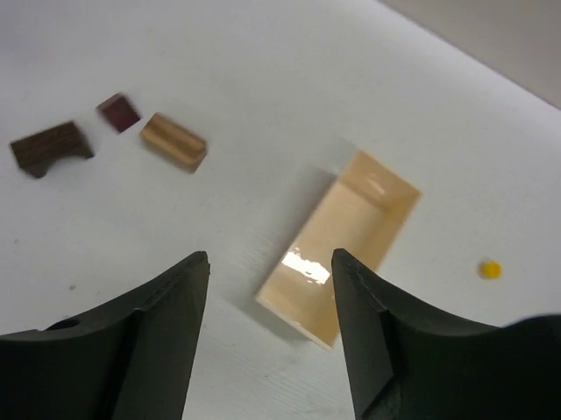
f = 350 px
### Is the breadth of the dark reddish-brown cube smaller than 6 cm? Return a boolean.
true

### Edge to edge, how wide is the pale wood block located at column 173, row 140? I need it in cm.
3.3 cm

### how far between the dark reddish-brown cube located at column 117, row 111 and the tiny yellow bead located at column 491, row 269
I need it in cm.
43.2 cm

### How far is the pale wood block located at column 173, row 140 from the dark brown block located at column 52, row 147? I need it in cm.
11.2 cm

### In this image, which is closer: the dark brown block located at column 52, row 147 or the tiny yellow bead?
the dark brown block

